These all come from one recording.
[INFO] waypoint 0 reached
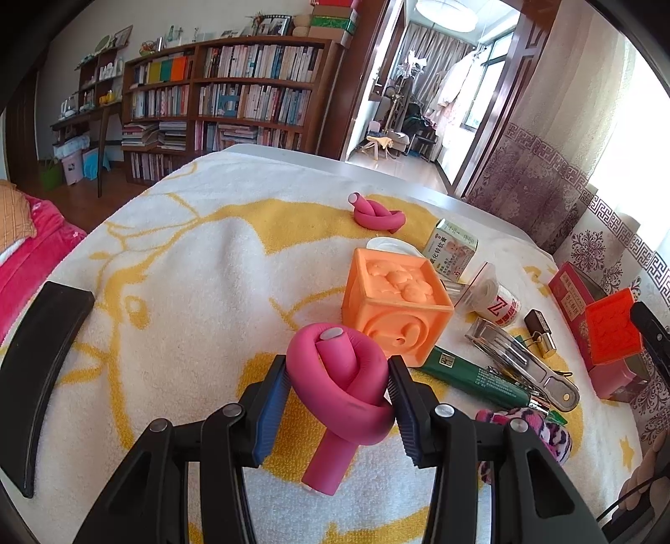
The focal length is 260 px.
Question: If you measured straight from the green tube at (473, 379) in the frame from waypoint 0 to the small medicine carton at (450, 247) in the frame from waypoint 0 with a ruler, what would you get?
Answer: 14.4 centimetres

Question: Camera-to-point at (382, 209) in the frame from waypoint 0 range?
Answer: 29.6 centimetres

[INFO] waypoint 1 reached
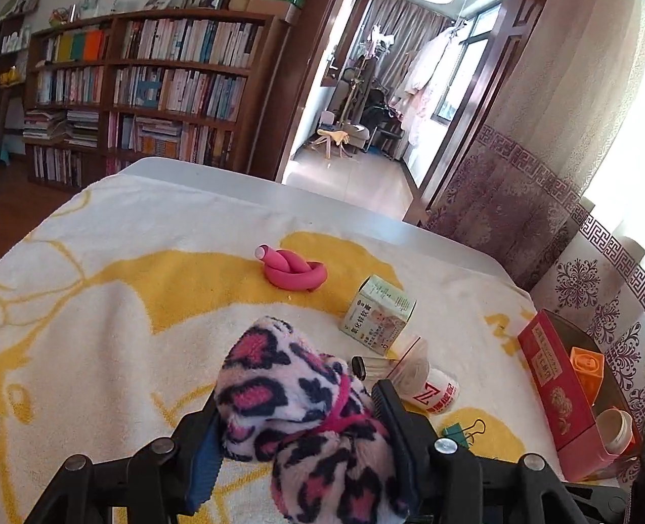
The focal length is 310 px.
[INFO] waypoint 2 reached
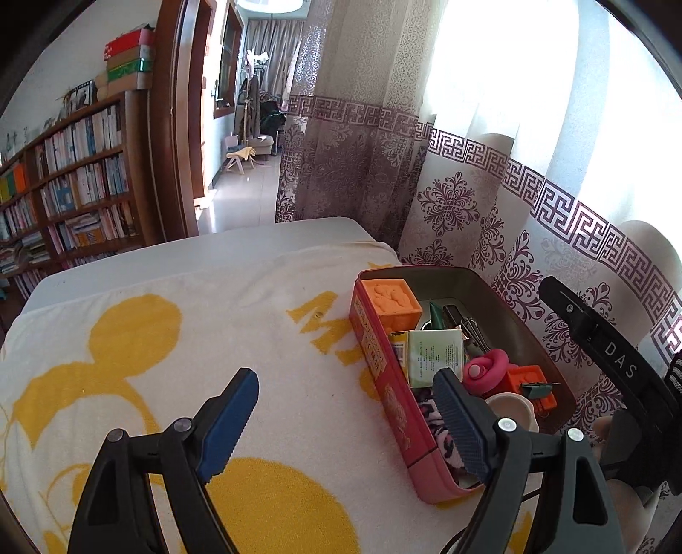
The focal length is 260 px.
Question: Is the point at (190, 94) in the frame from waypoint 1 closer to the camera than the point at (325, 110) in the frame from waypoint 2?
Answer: no

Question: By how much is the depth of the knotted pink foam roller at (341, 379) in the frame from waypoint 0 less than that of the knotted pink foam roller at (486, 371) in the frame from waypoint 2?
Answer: 9.8 centimetres

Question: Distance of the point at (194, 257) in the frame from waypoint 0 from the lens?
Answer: 19.0 centimetres

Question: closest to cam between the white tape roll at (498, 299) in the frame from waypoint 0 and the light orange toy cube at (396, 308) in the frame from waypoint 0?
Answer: the light orange toy cube

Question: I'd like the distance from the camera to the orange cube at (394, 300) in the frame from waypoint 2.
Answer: 26.5 centimetres

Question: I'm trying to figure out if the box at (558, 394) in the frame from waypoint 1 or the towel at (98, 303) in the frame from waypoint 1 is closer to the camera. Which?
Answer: the towel

